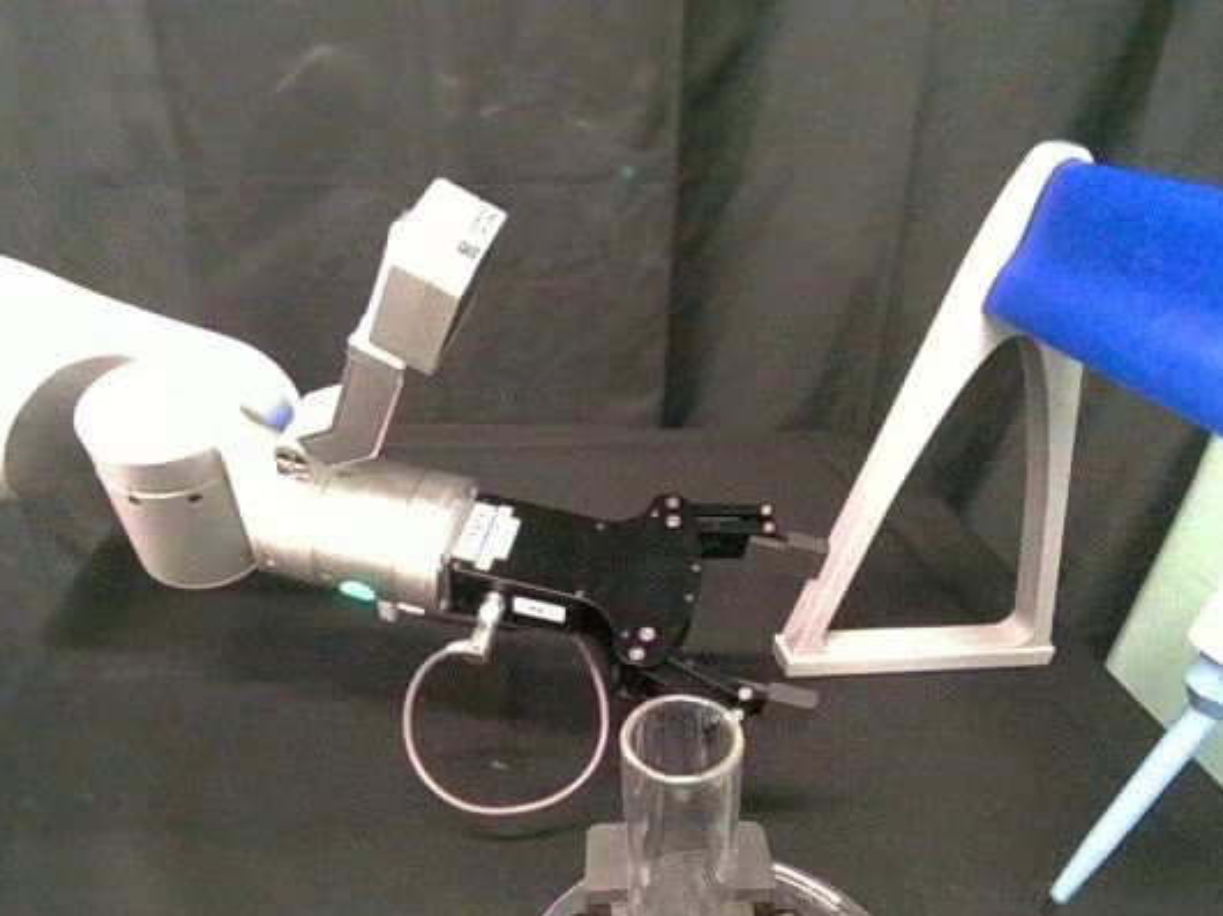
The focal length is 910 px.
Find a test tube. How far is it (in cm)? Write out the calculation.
Pixel: (679, 739)
Edges: (631, 865), (734, 865)
Apparent size = 734 - 631 = 103 px
True size ≈ 1.5 cm
Depth = focal length × true size / apparent size = 910 × 1.5 / 103 = 13.3 cm
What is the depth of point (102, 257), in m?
0.73
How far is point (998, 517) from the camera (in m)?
0.93
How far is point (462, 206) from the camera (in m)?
0.27
